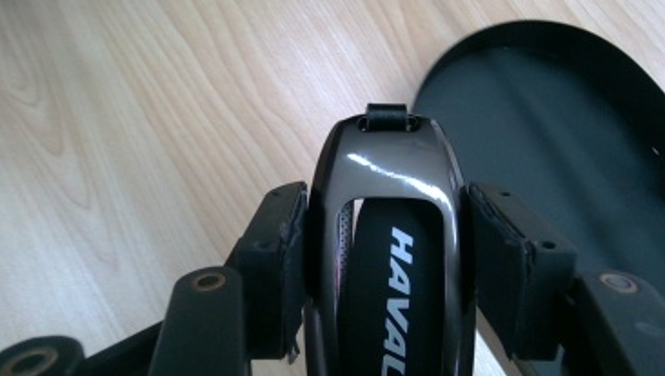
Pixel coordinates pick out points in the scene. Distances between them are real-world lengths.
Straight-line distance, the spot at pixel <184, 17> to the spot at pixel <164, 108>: 64 mm.
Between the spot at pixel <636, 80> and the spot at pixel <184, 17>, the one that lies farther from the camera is the spot at pixel <184, 17>.
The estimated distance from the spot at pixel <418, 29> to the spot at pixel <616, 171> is 156 mm.
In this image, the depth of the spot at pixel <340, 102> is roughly 251 mm.
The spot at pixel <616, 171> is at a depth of 237 mm.
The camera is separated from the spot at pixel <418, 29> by 260 mm.
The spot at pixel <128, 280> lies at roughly 231 mm from the camera.
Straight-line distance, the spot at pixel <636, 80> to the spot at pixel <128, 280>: 319 mm.
